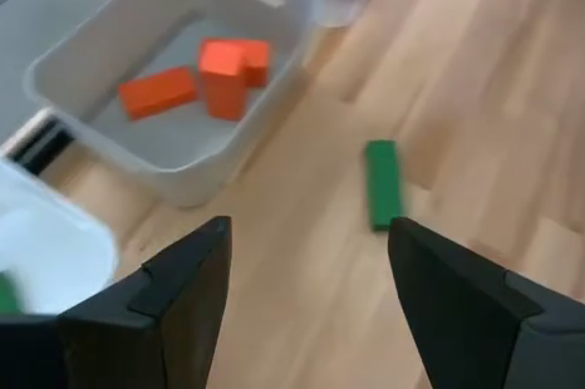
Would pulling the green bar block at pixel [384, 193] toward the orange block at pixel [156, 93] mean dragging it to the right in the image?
no
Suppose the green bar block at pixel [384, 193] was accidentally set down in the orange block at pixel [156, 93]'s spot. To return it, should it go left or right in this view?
right
